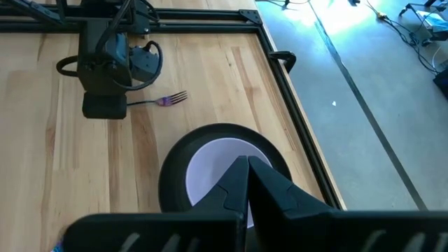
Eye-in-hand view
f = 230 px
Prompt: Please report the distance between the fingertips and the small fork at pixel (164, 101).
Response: About 43.1 centimetres.

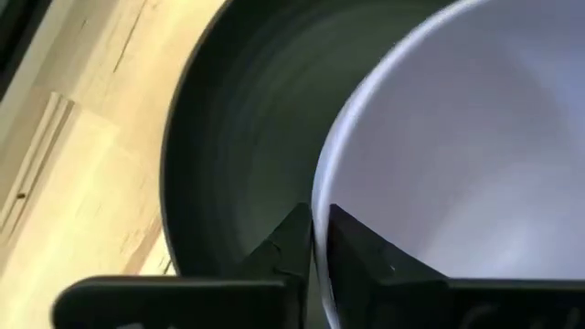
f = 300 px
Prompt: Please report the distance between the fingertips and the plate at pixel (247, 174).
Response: About 6.4 centimetres.

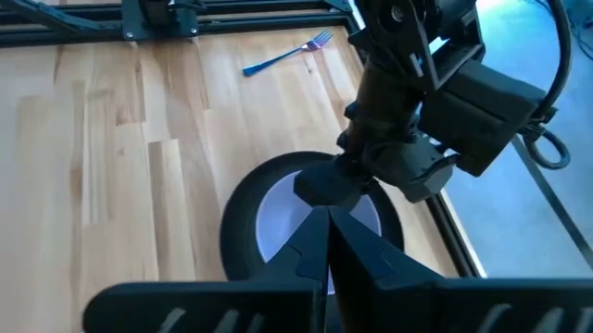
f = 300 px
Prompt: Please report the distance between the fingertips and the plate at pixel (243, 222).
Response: About 32.7 centimetres.

